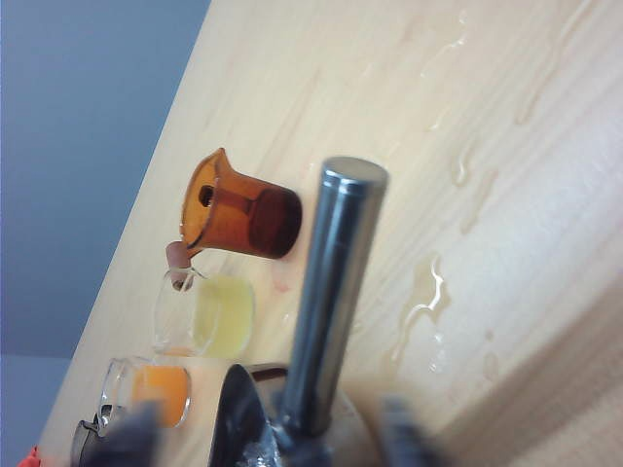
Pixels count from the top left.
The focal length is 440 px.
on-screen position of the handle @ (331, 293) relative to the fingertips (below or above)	above
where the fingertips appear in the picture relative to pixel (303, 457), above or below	above
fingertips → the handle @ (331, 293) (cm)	4
